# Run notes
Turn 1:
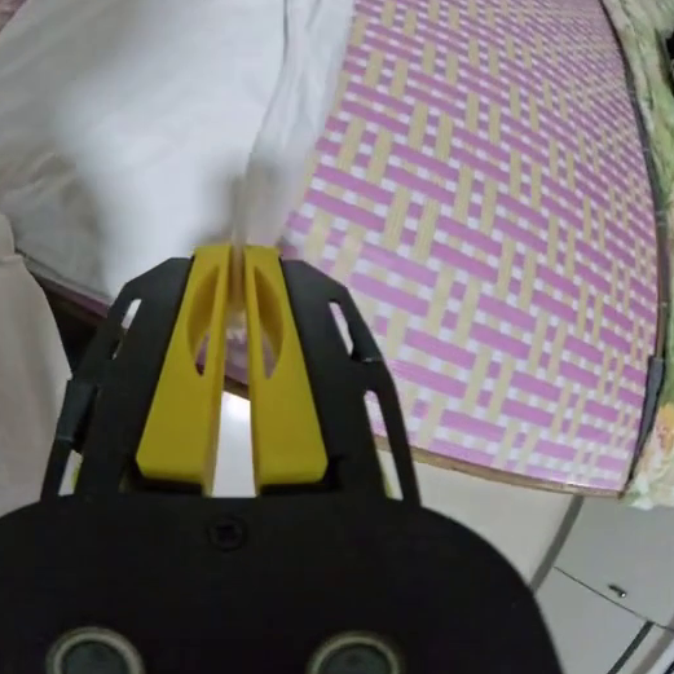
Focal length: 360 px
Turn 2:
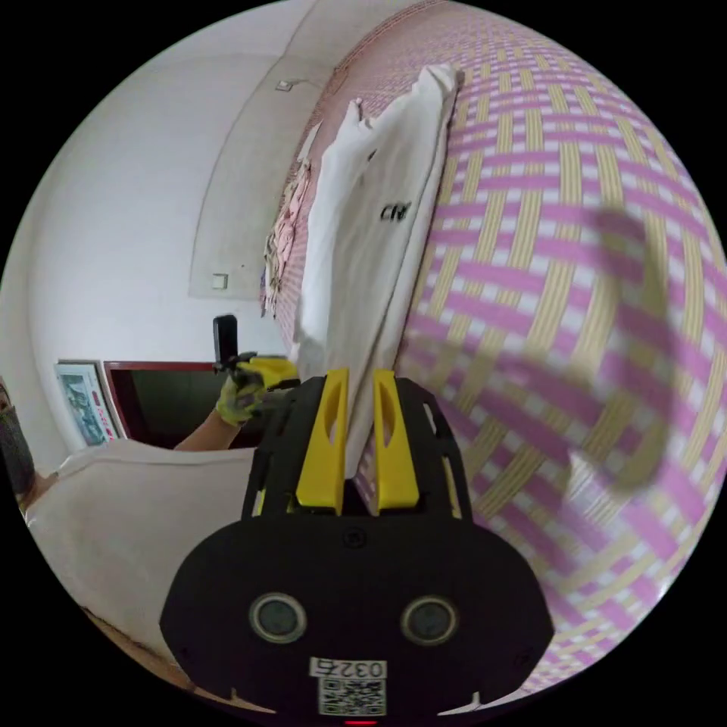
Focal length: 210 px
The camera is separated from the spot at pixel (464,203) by 12.8 centimeters.
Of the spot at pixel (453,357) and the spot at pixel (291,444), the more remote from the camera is the spot at pixel (453,357).
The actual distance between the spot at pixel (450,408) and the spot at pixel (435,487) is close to 9.6 centimeters.
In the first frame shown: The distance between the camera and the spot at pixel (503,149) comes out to 43.3 centimeters.
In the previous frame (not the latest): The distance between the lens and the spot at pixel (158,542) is 4.6 centimeters.
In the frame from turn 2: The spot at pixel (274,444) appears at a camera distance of 7.4 centimeters.
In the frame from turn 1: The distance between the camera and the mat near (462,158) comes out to 41.4 centimeters.
